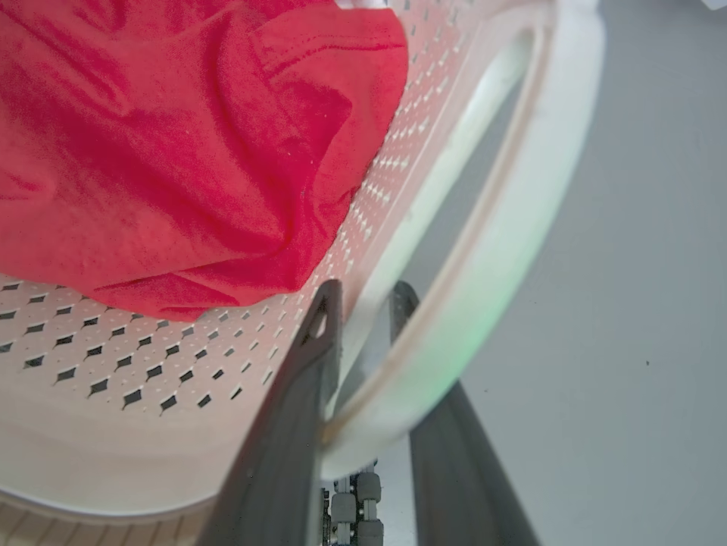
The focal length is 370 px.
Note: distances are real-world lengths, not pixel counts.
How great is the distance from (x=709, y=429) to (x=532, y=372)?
0.23 metres

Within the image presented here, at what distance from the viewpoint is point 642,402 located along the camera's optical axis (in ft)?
1.35

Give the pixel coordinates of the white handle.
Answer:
[521,212]

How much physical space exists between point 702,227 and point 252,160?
468 mm

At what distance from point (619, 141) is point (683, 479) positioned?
0.40 meters

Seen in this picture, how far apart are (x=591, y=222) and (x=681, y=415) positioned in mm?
250

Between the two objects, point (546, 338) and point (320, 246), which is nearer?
point (320, 246)

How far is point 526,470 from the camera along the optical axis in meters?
0.41

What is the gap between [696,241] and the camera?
0.40m

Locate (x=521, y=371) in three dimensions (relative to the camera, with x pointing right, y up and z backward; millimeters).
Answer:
(166, -104, -396)

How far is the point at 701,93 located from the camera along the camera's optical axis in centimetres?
38.7

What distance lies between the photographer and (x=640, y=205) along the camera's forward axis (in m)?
0.39

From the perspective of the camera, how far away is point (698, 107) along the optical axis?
0.39 metres

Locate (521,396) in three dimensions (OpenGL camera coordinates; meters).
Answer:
(0.168, -0.132, -0.399)

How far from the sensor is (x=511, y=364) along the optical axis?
15.48 inches

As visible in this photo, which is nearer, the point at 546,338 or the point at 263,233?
the point at 263,233

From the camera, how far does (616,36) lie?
1.225 feet
